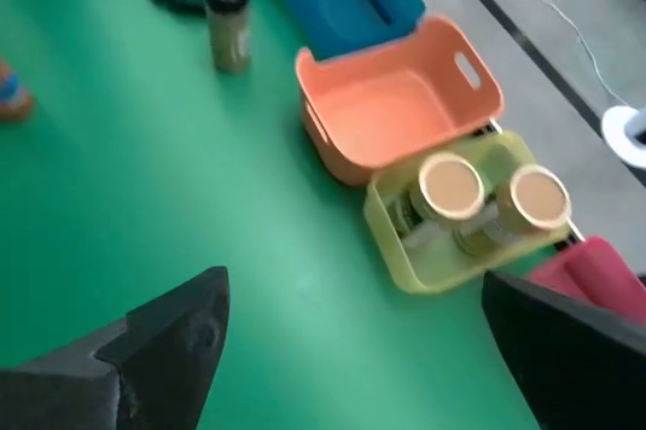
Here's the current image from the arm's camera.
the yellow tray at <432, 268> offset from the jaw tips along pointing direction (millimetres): 281
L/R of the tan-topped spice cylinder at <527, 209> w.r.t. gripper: right
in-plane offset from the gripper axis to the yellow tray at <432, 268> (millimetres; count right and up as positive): (105, -147)
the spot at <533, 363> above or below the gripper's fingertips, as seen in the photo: below
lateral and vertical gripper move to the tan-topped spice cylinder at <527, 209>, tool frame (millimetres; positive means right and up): (167, -60)
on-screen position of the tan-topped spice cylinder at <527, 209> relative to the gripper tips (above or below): above
